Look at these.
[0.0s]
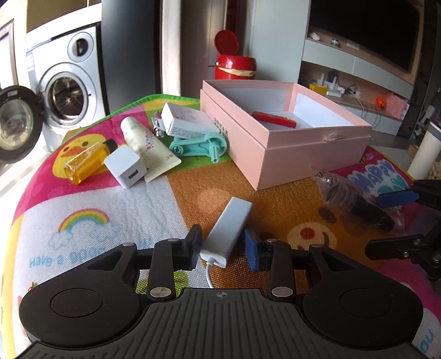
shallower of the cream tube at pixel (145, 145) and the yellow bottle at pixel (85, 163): The yellow bottle
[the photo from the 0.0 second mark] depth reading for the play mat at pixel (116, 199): 19 cm
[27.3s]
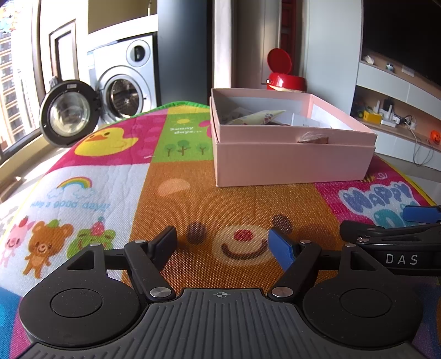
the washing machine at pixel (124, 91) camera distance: 133 cm
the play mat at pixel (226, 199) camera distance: 21 cm
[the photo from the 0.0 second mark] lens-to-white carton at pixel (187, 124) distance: 25 cm
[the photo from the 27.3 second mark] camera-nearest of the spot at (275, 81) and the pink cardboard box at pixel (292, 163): The pink cardboard box at pixel (292, 163)
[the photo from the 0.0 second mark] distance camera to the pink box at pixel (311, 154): 21 cm
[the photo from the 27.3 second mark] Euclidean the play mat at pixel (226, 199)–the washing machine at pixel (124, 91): 151 cm
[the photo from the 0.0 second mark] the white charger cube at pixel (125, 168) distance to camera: 19 cm
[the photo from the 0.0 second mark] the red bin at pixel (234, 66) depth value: 105 cm
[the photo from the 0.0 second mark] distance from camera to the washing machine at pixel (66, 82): 95 cm
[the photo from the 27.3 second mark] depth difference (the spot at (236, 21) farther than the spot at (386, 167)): 76 cm
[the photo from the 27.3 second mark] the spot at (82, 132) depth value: 126 cm
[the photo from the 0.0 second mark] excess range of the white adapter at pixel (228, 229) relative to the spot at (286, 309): 10 cm
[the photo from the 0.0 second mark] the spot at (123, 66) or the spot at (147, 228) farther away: The spot at (123, 66)
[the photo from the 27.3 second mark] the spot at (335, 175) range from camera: 22 cm
